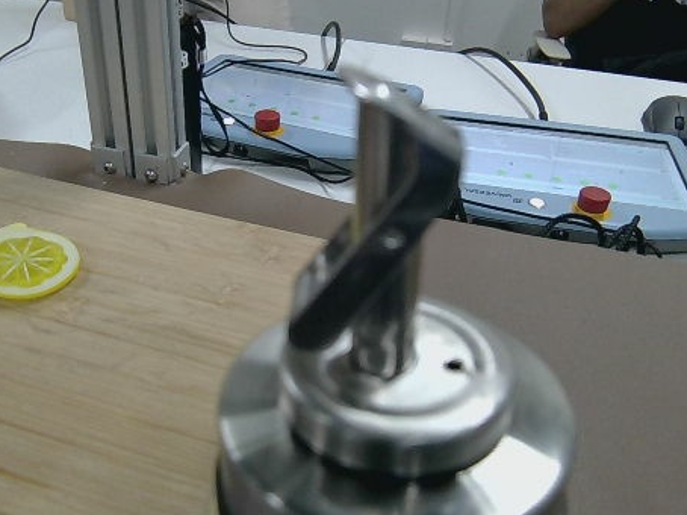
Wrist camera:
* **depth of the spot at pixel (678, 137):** 88.0 cm
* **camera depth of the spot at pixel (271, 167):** 75.9 cm
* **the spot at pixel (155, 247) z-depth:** 42.6 cm
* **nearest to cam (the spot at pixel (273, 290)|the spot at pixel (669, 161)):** the spot at pixel (273, 290)
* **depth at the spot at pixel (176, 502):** 28.3 cm
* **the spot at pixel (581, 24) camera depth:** 154.8 cm
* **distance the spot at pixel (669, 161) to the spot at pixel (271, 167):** 43.1 cm
